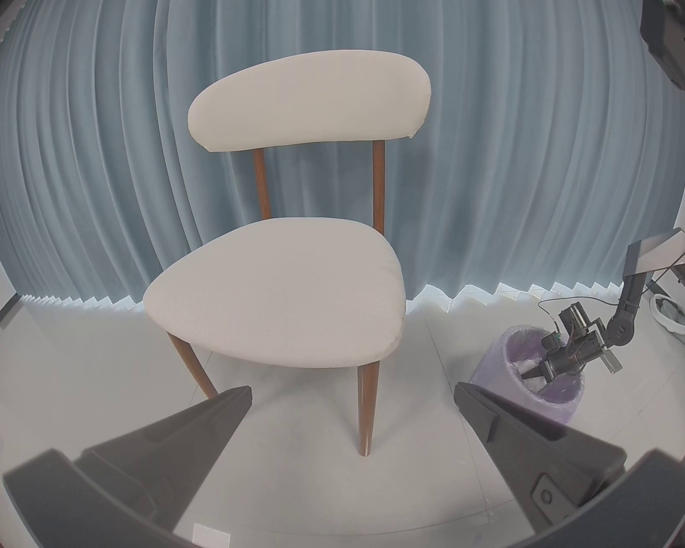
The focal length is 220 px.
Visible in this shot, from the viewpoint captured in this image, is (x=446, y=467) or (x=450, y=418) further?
(x=450, y=418)

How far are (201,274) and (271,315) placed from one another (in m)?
0.17

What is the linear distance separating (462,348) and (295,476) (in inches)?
25.75

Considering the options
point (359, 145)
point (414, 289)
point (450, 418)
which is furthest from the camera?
point (414, 289)

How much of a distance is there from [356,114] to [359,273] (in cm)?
29.4

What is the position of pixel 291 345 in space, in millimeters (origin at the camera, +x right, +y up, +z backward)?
(-53, -73, -214)

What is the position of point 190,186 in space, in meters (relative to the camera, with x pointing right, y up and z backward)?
(-0.480, 0.278, -0.580)

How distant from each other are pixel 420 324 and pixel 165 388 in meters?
0.94

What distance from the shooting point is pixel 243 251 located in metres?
0.37

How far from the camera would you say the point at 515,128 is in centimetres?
55.2

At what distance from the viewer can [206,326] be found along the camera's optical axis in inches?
9.14

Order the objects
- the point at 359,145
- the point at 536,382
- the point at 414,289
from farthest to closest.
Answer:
the point at 414,289
the point at 359,145
the point at 536,382

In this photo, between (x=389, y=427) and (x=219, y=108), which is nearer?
(x=219, y=108)

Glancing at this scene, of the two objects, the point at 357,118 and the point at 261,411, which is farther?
the point at 261,411

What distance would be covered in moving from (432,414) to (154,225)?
3.699ft

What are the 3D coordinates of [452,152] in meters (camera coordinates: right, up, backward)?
(0.356, 0.402, -0.613)

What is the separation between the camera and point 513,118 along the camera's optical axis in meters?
0.53

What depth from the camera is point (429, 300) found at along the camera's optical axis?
0.91 metres

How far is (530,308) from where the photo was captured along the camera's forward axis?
2.696ft

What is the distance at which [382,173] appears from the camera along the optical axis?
0.47 metres

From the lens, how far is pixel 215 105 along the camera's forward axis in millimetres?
335

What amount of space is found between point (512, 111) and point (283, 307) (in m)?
0.92

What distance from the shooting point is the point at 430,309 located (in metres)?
0.87
